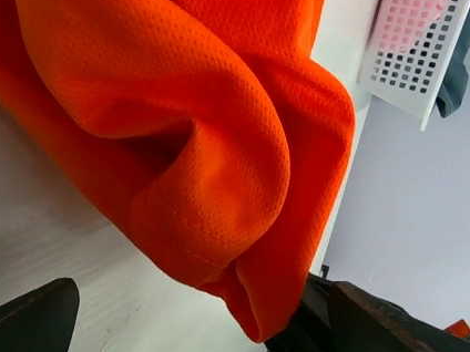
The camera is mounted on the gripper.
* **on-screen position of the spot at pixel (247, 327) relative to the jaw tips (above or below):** below
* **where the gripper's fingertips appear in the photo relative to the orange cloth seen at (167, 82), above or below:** below
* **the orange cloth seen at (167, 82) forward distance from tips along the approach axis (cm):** 0.7
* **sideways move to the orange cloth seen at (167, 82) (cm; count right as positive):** -0.6
